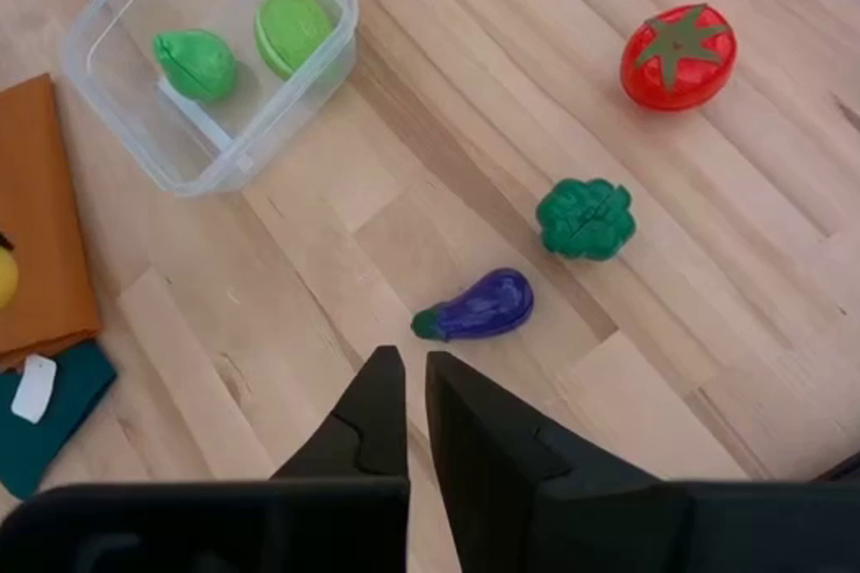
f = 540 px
With respect to the purple eggplant, is the red tomato at (678, 56) on the right or the left as seen in the photo?
Answer:
Right.
Hey, the gripper's getting a bit close to the dark green broccoli — which way should it scoot sideways to back off?
Answer:
Left.
The red tomato at (678, 56) doesn't move. Which direction in the frame, up or down, does the dark green broccoli have to travel to reach it?
Answer:
Up.
On screen, relative to the dark green broccoli, is the purple eggplant up or down?
Answer:
Down.
